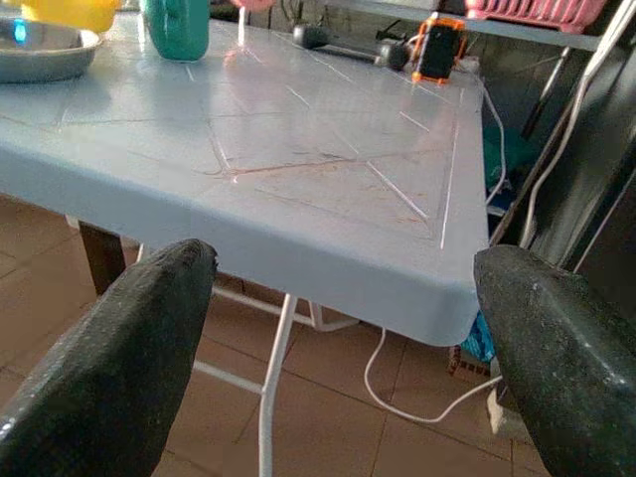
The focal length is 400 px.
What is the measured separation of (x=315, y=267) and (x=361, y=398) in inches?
32.38

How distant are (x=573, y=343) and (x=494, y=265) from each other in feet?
0.098

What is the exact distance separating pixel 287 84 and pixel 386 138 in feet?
0.575

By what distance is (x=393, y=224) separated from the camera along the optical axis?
0.234m

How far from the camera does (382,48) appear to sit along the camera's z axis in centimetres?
65.5

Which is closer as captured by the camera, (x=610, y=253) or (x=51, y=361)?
(x=51, y=361)

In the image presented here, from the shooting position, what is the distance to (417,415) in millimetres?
918

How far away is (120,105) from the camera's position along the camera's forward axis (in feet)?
1.119

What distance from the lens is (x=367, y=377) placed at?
3.228ft

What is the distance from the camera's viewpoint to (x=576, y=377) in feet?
0.209

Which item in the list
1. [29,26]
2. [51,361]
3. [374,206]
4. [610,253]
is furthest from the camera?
[610,253]

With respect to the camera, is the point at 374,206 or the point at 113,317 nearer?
the point at 113,317

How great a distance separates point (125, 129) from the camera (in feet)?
0.984

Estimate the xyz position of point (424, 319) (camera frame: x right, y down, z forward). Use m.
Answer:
(0.055, 0.045, 0.205)

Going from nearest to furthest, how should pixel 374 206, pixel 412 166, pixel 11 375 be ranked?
pixel 374 206 < pixel 412 166 < pixel 11 375

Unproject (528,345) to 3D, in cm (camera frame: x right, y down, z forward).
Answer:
(4.1, 2.2, 7.7)

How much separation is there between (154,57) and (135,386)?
0.544 meters

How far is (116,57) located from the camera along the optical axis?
48.3 centimetres

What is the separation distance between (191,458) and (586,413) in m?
0.895

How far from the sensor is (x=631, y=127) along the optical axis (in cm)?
63.4

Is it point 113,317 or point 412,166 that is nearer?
point 113,317

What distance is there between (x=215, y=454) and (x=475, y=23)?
0.988 meters

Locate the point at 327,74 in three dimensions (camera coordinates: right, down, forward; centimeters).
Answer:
(1.3, -22.5, 56.8)
